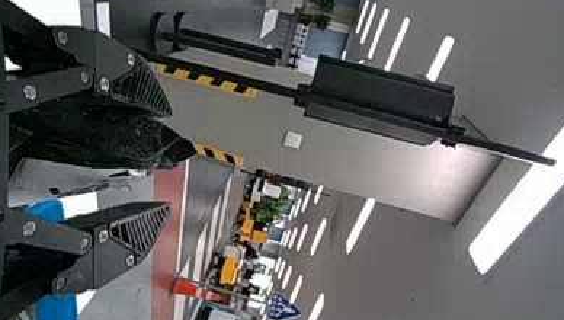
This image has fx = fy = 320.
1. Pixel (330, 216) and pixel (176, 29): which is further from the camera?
pixel (330, 216)
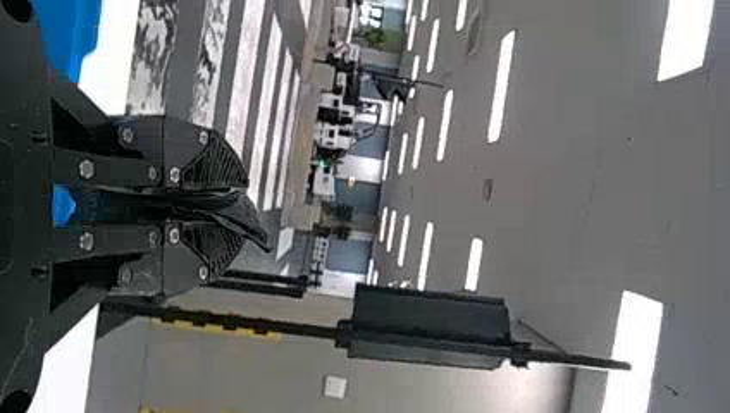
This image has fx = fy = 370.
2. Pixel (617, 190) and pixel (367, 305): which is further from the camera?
pixel (617, 190)
